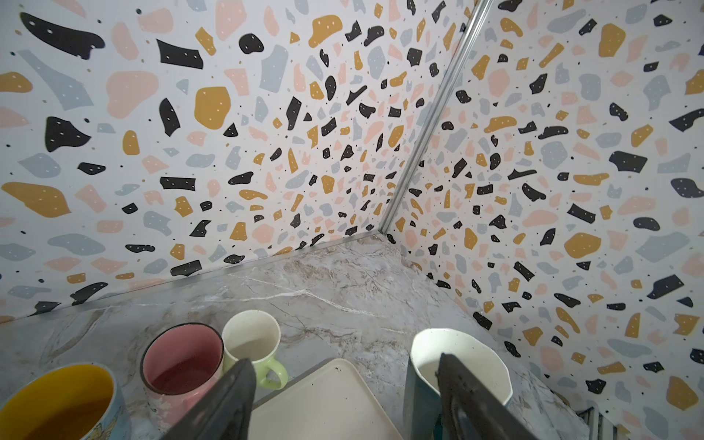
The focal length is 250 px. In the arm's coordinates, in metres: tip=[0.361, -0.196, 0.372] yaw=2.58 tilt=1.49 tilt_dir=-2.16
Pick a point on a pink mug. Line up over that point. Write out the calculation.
Pink mug: pixel (182, 359)
Spot straight below the gripper: below the picture
Offset right in the picture ≈ -0.152 m
Offset up in the picture ≈ 0.156 m
Picture right, in the arm's axes = (cos(yaw), sin(yaw)) = (cos(2.58), sin(2.58)) = (-0.846, 0.533)
Picture up, in the arm's axes = (-sin(yaw), cos(yaw)) = (-0.533, -0.846)
Move = offset right × picture right + offset up × picture up = -0.152 × (-0.846, 0.533) + 0.156 × (-0.533, -0.846) = (0.045, -0.213) m
New position = tip + move = (0.361, -0.196) + (0.045, -0.213) = (0.406, -0.409) m
Length of the move = √(0.045² + (-0.213)²) = 0.218 m
Already lined up (within 0.02 m)? 0.218 ≥ 0.02, so no
